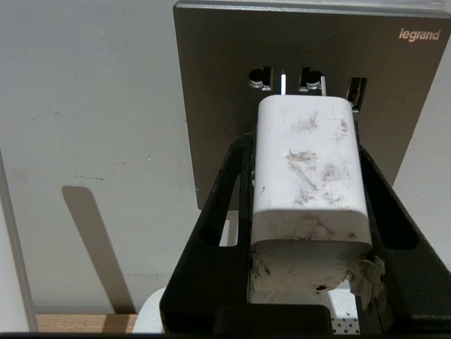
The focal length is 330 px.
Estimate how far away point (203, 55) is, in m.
0.113
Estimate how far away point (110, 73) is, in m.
0.127
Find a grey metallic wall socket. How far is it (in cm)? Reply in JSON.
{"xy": [372, 45], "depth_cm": 11.1}
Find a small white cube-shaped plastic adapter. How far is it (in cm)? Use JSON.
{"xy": [311, 237], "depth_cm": 8.3}
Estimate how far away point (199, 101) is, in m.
0.124
